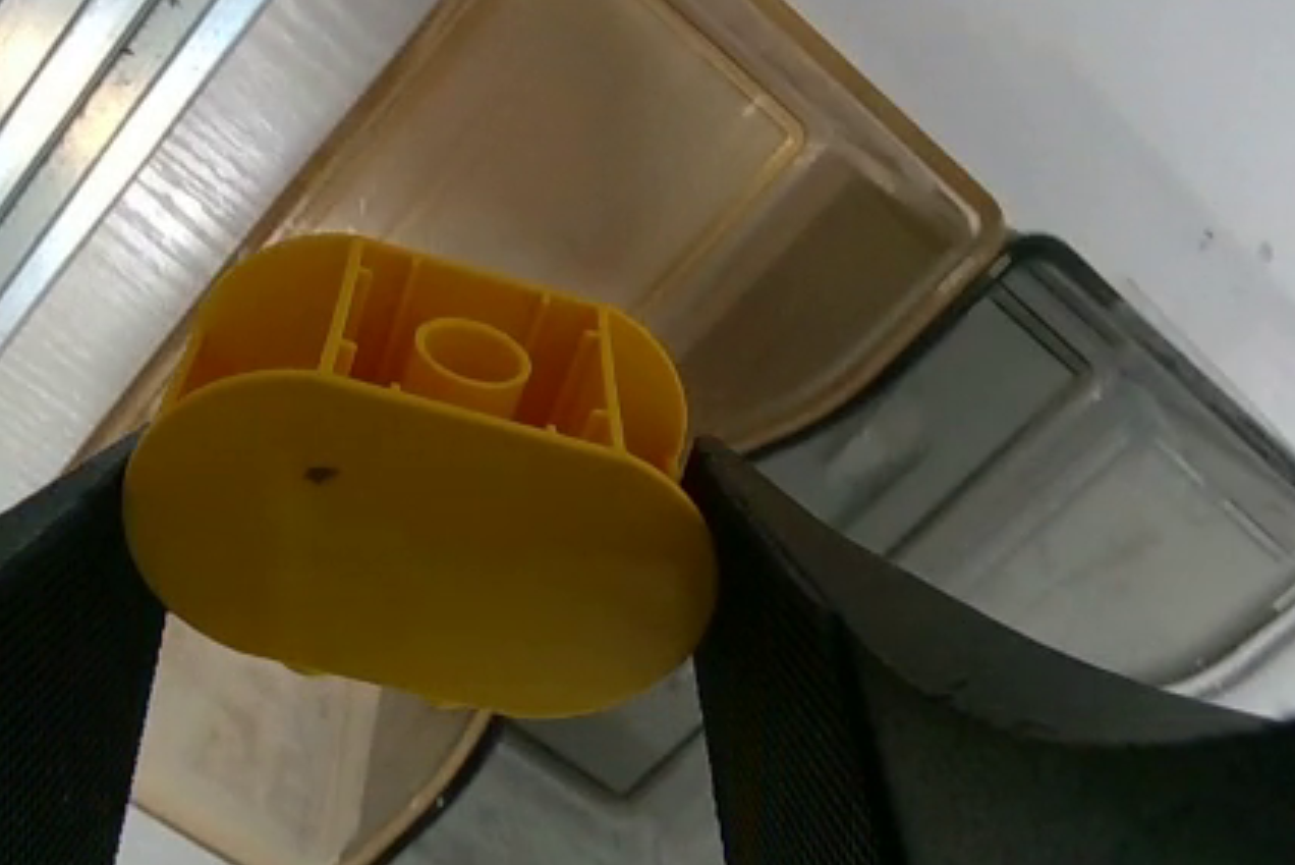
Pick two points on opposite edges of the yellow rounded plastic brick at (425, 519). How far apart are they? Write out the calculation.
Real size ≈ 4.8 cm
Edge pixels: (379, 682), (495, 276)
Apparent size = √((495 − 379)² + (682 − 276)²) = 422 px
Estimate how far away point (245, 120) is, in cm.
22.4
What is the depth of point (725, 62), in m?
0.218
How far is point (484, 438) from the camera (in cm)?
11.9
